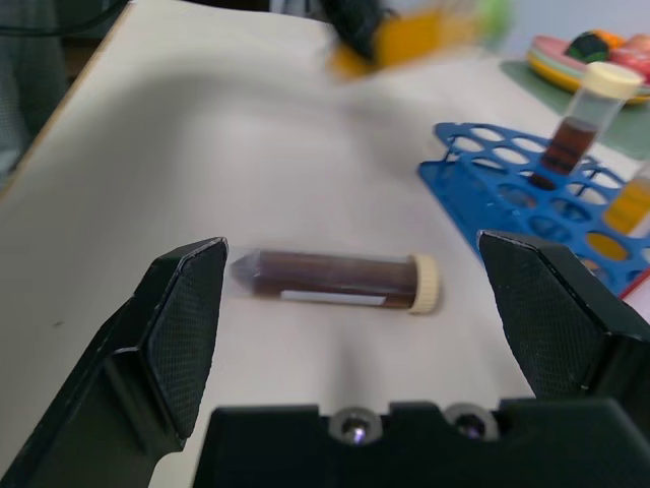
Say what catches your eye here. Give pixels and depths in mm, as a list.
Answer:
- brown tube (335, 280): 207 mm

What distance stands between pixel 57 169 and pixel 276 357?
196 millimetres

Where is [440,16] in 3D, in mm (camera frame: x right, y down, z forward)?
(68, -131, 228)

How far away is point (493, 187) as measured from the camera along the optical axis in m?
0.261

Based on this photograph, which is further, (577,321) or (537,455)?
(577,321)

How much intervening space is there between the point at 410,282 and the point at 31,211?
0.216 m

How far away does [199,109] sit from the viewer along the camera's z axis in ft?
1.141

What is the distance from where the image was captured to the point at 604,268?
21.8 cm

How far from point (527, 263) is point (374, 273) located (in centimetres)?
13.1

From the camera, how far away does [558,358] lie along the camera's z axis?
0.071 m

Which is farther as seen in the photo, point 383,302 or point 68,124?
point 68,124

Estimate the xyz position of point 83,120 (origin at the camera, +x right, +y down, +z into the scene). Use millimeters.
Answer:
(-184, -96, 306)

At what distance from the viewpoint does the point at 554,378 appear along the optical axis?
0.072 m

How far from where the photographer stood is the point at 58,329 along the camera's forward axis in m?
0.175

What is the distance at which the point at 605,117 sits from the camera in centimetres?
27.2

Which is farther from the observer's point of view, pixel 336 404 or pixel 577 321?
pixel 336 404

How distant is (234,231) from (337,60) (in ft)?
0.447

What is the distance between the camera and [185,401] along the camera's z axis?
0.235ft
